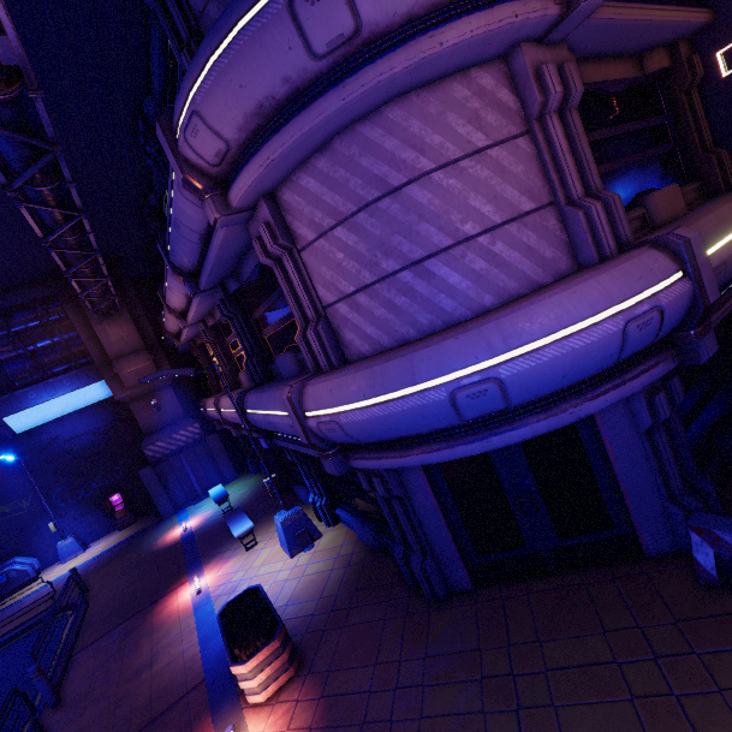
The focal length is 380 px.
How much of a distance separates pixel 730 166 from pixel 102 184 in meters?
16.7

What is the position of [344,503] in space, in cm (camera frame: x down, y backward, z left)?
(399, -1121, 63)

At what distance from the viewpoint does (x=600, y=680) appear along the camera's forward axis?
4809 millimetres

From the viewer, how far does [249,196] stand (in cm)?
594

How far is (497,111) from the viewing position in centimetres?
511

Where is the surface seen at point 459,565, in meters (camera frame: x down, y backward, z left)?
(3.60, -6.94, -1.69)

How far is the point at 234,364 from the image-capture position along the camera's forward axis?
15.2 metres

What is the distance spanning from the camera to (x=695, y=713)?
4.15 meters

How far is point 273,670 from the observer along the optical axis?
6.60 metres

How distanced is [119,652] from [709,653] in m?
12.3

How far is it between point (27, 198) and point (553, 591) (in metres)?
13.9

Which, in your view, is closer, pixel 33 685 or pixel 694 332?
pixel 694 332

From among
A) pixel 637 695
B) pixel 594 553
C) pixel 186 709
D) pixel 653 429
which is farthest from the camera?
pixel 186 709

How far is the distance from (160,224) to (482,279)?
45.2ft

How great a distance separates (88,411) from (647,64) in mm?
26360

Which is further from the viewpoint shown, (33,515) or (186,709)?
(33,515)

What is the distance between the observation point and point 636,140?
710cm

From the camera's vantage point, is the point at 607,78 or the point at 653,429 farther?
the point at 607,78

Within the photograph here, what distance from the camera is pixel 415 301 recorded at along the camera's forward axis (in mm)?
5461

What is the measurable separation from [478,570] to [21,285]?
847 inches

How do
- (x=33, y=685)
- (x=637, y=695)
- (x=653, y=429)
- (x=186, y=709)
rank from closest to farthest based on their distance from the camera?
1. (x=637, y=695)
2. (x=653, y=429)
3. (x=186, y=709)
4. (x=33, y=685)

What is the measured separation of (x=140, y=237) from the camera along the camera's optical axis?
1757 cm

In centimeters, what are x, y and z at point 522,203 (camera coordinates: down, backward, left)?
(-221, -523, -213)
